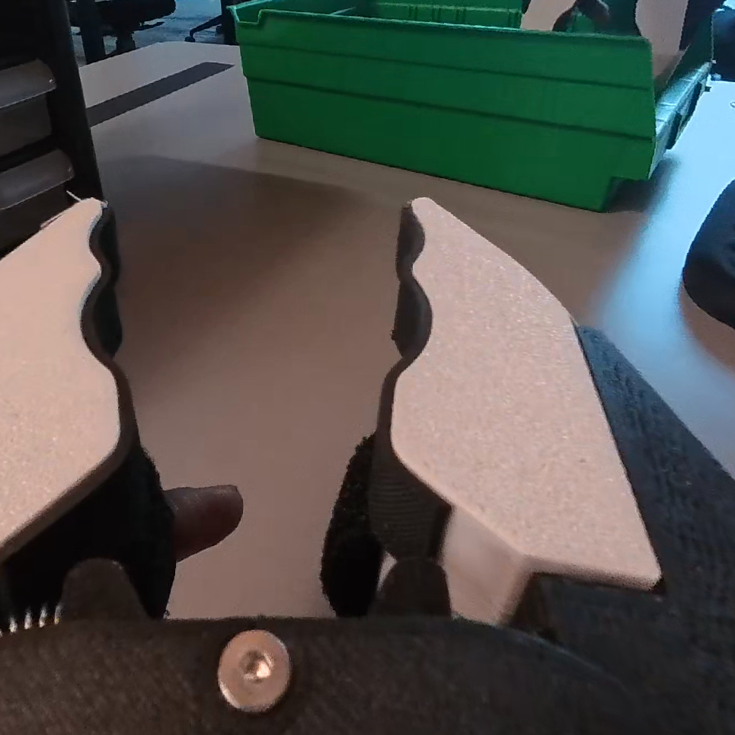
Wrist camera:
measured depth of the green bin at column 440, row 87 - 36.6 cm.
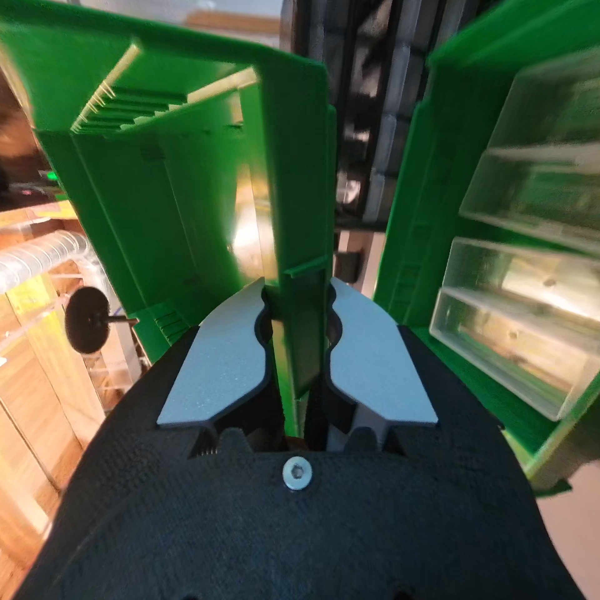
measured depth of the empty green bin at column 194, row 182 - 25.5 cm.
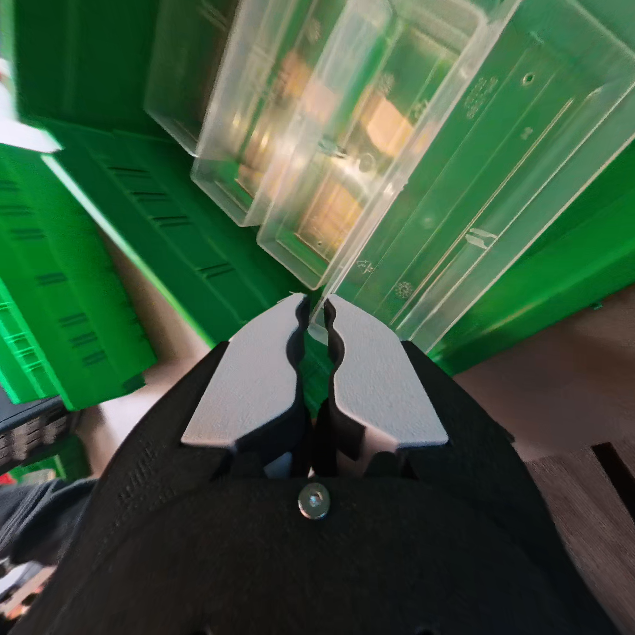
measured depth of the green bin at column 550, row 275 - 12.6 cm.
